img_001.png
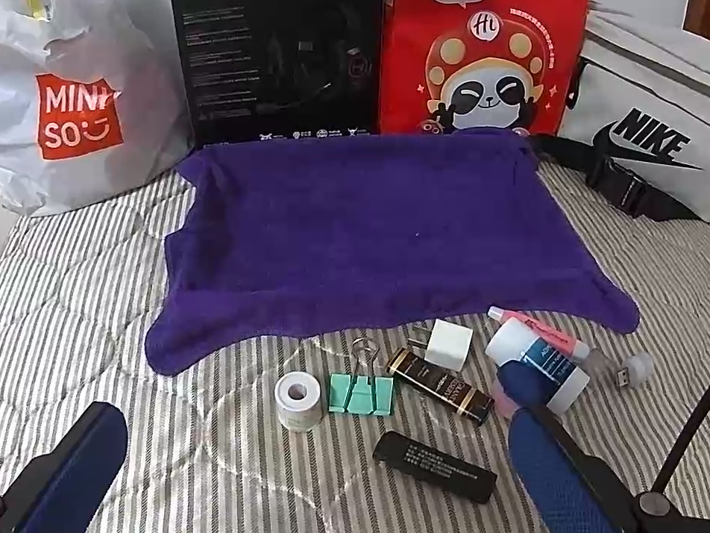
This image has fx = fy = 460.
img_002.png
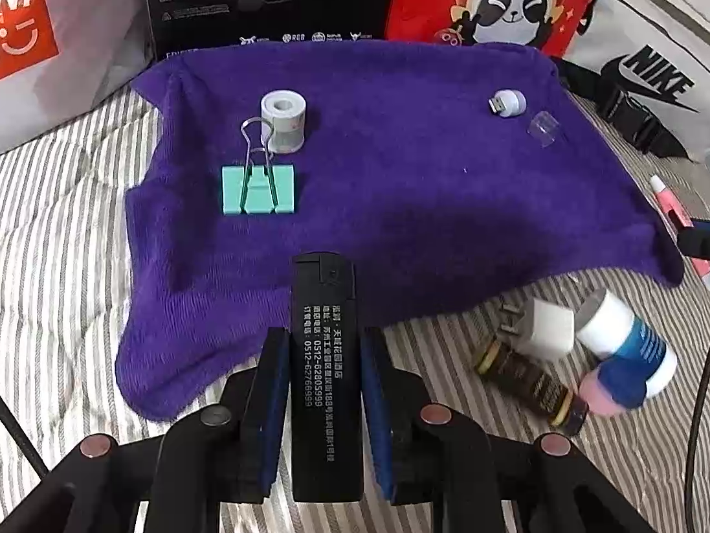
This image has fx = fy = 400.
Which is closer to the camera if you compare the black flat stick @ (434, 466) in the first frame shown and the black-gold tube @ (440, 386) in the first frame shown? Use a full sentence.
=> The nearer to the camera, of the black flat stick @ (434, 466) in the first frame shown and the black-gold tube @ (440, 386) in the first frame shown, is the black flat stick.
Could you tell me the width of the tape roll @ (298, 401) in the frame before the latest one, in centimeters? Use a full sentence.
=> A gripper closing on the tape roll @ (298, 401) in the frame before the latest one needs an opening of about 3.1 cm.
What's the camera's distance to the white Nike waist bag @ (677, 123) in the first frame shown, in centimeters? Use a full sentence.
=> The camera sees the white Nike waist bag @ (677, 123) in the first frame shown at a depth of 38.7 cm.
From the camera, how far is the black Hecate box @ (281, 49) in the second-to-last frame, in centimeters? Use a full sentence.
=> The distance from the camera to the black Hecate box @ (281, 49) in the second-to-last frame comes out to 42.4 cm.
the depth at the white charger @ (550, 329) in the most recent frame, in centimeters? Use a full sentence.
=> Measured from the camera, the white charger @ (550, 329) in the most recent frame is 18.2 cm away.
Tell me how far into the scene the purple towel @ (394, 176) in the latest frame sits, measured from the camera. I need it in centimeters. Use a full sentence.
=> From the lens, the purple towel @ (394, 176) in the latest frame is about 25.6 cm away.
